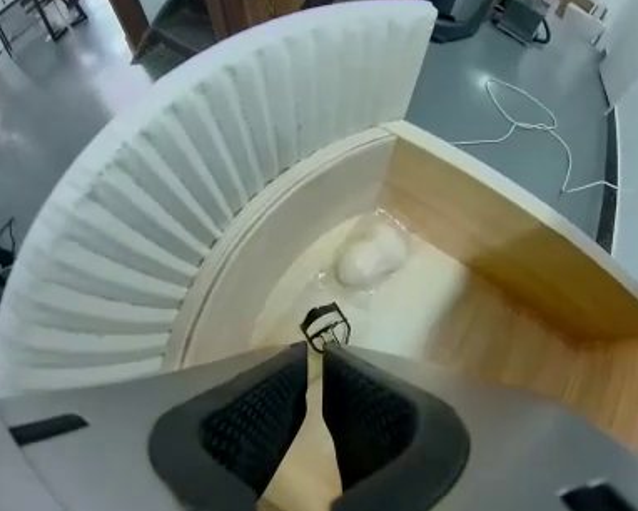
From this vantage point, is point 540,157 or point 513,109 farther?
point 513,109

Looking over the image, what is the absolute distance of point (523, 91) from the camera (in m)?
1.036

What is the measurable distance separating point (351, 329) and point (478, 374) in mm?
124

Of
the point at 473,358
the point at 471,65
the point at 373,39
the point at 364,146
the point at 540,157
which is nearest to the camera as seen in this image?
the point at 373,39

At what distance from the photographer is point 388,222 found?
235mm

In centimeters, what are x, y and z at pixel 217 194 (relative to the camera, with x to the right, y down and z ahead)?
(-4.4, -2.6, 10.3)

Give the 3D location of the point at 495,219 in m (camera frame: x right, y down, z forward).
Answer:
(0.125, -0.023, 0.156)

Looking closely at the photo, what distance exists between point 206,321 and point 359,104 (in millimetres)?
140

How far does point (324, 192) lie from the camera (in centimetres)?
16.0

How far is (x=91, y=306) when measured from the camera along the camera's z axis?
0.212ft

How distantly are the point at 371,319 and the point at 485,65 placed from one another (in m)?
1.739

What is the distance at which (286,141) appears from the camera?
114 mm

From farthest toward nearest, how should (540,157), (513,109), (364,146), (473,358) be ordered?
(513,109) > (540,157) > (473,358) > (364,146)

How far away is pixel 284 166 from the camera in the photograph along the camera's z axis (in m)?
0.128

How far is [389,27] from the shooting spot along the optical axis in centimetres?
8.7

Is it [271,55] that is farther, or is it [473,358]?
[473,358]

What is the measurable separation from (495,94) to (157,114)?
1.580m

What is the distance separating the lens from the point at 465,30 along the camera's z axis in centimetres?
107.8

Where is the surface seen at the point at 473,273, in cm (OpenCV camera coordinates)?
(14.8, 2.0, 22.3)

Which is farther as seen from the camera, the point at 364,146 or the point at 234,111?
the point at 364,146

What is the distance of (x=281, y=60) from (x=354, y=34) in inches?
1.46

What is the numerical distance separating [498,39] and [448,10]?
69.3cm

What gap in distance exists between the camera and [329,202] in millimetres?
175
